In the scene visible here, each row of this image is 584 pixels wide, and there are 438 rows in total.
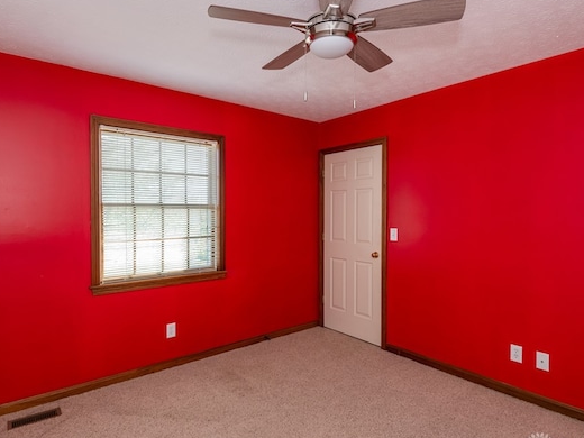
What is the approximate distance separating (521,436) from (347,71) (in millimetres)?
2661

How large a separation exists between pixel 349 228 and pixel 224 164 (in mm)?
1488

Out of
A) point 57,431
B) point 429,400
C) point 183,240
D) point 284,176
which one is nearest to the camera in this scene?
point 57,431

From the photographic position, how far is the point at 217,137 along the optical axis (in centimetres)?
355

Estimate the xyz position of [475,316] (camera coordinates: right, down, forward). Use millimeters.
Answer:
(1470, 778, 3058)

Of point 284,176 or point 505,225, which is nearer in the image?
point 505,225

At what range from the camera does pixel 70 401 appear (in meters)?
2.68

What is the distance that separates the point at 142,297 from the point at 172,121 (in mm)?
1498

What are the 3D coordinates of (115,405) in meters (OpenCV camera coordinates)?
(-1.23, 1.30, 2.63)

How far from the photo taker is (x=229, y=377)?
10.1ft

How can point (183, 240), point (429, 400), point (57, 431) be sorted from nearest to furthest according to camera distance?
point (57, 431) < point (429, 400) < point (183, 240)

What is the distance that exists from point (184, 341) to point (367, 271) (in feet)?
6.25

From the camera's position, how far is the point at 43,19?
209 cm

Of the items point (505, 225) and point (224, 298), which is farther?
point (224, 298)

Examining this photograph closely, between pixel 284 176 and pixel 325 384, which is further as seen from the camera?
pixel 284 176

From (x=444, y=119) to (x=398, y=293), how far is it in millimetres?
1625

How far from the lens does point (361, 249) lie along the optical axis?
3.99 m

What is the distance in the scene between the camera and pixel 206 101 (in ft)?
11.4

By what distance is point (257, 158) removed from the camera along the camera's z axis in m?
3.86

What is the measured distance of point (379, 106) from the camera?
374 centimetres

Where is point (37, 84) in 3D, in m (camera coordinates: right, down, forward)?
(-1.76, -0.93, 2.63)

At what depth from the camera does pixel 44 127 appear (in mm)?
2661

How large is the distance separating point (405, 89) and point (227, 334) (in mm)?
2753
